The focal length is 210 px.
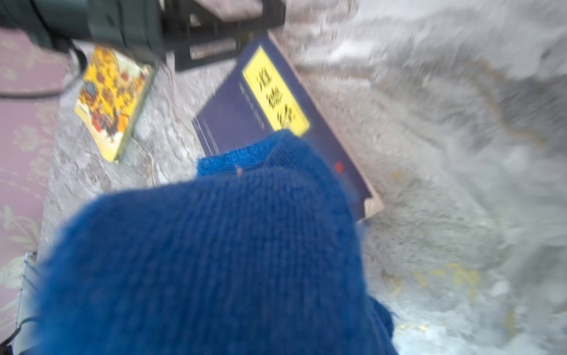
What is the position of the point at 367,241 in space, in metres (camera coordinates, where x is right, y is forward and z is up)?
(0.067, 0.167, -0.047)

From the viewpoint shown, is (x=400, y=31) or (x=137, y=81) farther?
(x=137, y=81)

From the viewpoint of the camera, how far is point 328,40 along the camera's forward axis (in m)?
0.192

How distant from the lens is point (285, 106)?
191 mm

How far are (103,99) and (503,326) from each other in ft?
1.807

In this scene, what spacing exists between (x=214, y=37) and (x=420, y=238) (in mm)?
190

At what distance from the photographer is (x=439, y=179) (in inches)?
5.92

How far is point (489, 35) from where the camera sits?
143 millimetres

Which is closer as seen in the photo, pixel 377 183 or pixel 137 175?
pixel 377 183

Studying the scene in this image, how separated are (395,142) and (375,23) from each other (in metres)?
0.099

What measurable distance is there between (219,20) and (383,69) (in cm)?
13.1

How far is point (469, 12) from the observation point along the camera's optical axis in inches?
5.87

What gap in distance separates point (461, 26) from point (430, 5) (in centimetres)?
2.9

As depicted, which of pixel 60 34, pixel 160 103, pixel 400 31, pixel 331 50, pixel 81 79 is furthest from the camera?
pixel 81 79

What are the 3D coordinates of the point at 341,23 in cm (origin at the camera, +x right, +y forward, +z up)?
(5.3, 18.8, 13.2)

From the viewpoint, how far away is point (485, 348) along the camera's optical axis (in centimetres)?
13.5

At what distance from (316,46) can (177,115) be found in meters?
0.195

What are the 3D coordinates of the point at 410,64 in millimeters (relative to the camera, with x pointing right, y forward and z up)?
(100, 163, 83)

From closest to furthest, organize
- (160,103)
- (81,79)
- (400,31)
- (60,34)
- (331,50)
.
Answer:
(60,34), (400,31), (331,50), (160,103), (81,79)

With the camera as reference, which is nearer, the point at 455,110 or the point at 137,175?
the point at 455,110

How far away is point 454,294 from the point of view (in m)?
0.143

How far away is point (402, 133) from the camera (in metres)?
0.162

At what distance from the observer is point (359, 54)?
17.9 cm
